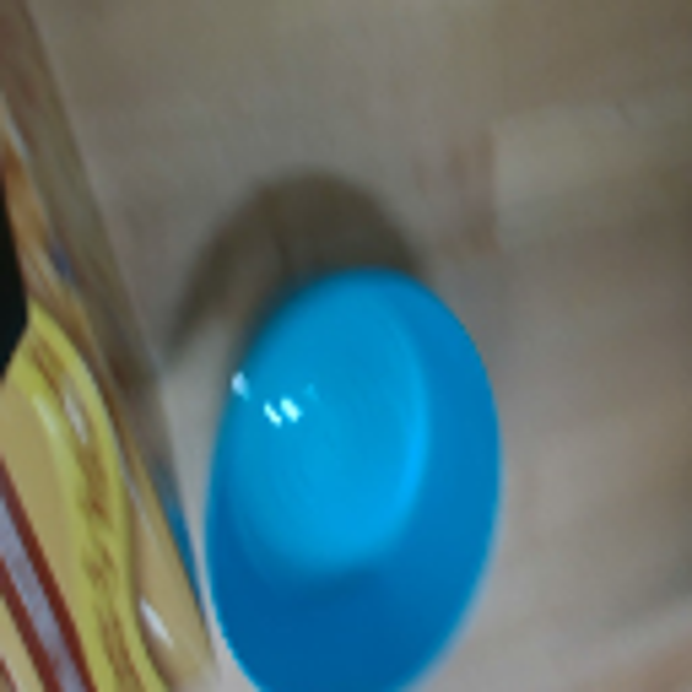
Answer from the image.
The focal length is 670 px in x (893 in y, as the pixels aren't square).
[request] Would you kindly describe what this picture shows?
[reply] The picture shows a blue bowl on a light wooden surface, with part of a yellow and tan printed package along the left side.
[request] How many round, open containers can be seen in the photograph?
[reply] One
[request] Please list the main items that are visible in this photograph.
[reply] A blue bowl and a yellow and tan printed package
[request] depth of pixel (186, 224)
In cm, please.
[reply] 21.4
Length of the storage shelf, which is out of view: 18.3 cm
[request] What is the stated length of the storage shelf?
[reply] 18.3 cm
[request] Using depth, how far is pixel (370, 391) from the blue bowl @ (359, 489) in cm?
[reply] 2.9
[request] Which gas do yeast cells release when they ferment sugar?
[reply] Yeast cells release carbon dioxide when they ferment sugar.
